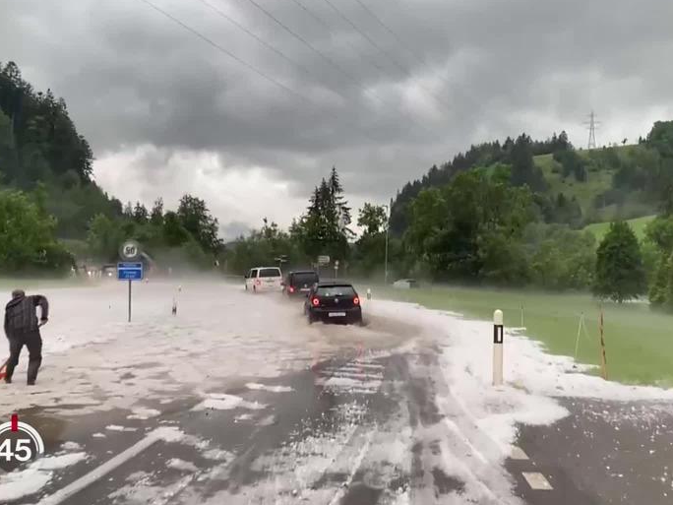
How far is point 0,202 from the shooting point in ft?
231

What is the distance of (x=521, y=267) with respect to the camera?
59.5 meters

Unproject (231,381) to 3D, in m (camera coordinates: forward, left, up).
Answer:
(11.61, 1.67, -2.06)

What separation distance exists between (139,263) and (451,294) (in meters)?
31.1

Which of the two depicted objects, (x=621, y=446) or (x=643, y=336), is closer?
(x=621, y=446)

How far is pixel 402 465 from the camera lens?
6.51 metres

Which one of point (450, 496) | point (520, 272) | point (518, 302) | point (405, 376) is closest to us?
point (450, 496)

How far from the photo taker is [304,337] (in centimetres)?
1948

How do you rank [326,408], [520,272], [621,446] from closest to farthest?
[621,446]
[326,408]
[520,272]

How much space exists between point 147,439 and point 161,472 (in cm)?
131

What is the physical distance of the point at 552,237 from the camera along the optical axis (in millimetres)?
76650

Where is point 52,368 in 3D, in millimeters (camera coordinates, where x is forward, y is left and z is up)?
(12856, 4953, -2030)

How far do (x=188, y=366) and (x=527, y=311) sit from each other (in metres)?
25.9

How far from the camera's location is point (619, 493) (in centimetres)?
569

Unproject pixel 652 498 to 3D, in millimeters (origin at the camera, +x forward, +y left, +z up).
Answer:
(5566, -2486, -1933)

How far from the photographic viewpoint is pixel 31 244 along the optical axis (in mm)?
71281

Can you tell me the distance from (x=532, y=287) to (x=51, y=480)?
51577mm

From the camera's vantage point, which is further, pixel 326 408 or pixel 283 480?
pixel 326 408

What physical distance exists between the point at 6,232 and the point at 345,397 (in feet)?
220

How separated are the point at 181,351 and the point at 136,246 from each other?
11.3 metres

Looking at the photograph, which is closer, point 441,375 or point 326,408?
point 326,408

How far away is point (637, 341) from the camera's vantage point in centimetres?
2224

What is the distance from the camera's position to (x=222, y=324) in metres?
23.9
